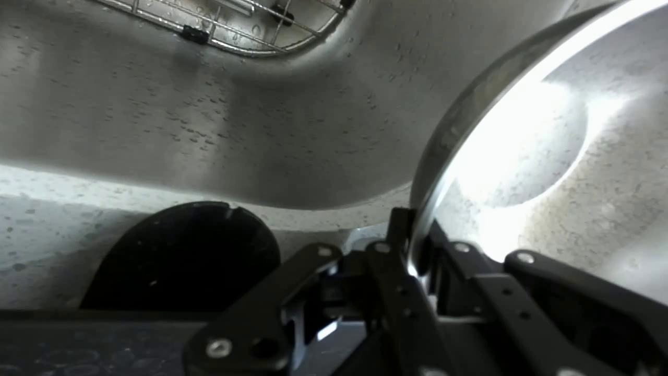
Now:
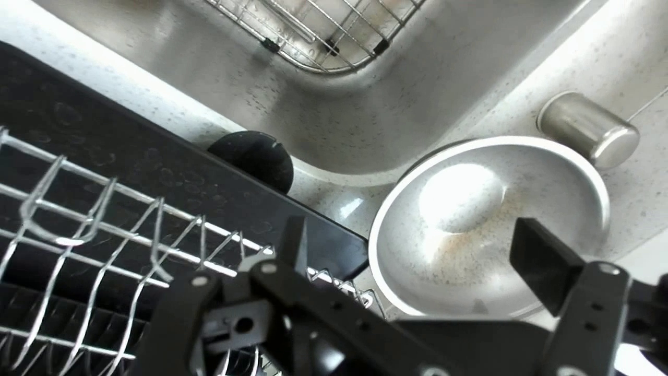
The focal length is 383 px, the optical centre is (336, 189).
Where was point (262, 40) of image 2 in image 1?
[180, 31]
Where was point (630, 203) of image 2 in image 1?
out of view
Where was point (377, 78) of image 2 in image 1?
[356, 41]
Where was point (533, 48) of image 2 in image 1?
out of view
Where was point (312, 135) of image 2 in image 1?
[290, 152]
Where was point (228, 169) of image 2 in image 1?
[134, 323]
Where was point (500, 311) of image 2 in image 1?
hidden
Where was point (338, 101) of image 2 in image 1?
[312, 87]
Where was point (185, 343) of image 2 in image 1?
on the gripper
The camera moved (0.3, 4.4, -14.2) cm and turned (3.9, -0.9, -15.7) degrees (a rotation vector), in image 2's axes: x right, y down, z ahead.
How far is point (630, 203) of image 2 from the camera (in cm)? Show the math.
Match in image 1: out of view, so can't triangulate
Depth: about 34.9 cm
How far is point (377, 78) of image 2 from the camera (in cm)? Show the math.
Match in image 1: (356, 41)
Lens distortion: small
Corrected for the turn = (356, 41) rotated by (-3.9, 0.9, 15.7) degrees = (396, 81)
Parallax in x = 396 - 377 = 19 px
Pixels from centre = 396 - 336 = 60 px
Depth = (focal length * move right - pixels from centre * move ahead) / parallax = (383 * 0.3 - 60 * (-14.2)) / 19 = (114.9 - (-852)) / 19 = 966.9 / 19 = 50.9 cm
